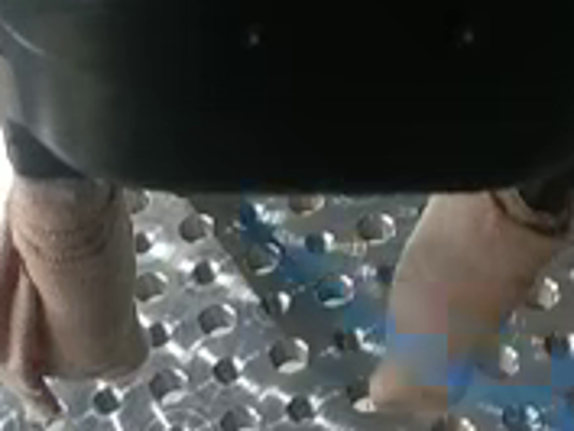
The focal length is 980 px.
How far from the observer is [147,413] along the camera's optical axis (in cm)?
21.5

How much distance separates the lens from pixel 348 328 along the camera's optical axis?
0.223m

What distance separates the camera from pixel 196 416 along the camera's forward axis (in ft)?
0.699

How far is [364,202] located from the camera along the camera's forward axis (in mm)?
244

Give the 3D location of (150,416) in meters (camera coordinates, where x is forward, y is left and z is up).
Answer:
(0.214, 0.030, -0.045)

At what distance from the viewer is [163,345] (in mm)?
226

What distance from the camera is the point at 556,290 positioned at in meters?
0.223

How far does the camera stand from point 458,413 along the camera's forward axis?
0.207 m

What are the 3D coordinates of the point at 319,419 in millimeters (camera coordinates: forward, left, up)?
(209, -7, -44)

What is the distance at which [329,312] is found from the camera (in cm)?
22.6

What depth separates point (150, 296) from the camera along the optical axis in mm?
236

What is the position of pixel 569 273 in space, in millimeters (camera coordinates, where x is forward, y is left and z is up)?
(225, -63, -13)
